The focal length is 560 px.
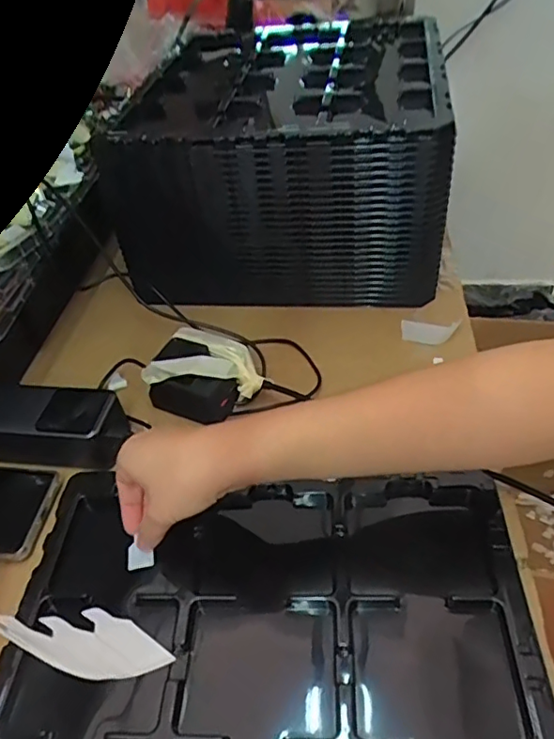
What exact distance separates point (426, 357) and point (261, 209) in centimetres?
22.3

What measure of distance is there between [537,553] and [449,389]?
0.991 m

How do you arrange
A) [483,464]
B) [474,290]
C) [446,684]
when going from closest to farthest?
[483,464], [446,684], [474,290]

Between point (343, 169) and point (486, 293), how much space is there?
1.280 m

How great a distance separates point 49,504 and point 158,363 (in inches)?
5.78

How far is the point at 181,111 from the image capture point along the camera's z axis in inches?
24.11

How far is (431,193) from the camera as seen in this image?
53.4cm

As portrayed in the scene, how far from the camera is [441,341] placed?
1.864 ft

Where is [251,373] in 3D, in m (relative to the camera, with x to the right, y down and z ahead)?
(-0.024, 0.004, 0.512)

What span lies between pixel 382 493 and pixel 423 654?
0.400 metres

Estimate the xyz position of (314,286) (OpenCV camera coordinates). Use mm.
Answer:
(41, -91, 612)

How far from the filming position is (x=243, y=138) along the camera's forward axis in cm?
51.7

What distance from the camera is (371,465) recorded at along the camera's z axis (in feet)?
1.190

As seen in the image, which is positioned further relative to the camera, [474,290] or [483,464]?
[474,290]

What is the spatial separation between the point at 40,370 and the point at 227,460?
348 mm

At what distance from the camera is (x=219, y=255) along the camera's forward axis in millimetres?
605

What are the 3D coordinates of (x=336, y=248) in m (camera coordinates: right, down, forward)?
(0.061, -0.124, 0.574)

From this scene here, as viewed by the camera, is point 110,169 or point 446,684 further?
point 446,684

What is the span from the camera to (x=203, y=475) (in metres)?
0.353

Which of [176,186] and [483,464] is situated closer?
[483,464]

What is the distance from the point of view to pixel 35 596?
393 millimetres

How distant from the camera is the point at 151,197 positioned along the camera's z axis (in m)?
0.566

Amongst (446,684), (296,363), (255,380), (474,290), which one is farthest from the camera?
(474,290)
